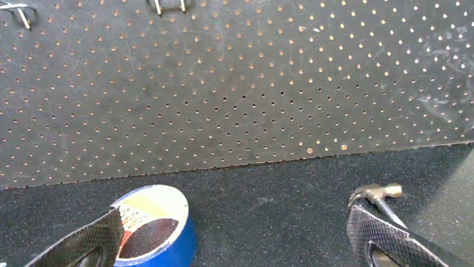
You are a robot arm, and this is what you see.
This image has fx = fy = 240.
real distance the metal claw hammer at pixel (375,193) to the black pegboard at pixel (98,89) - 14in
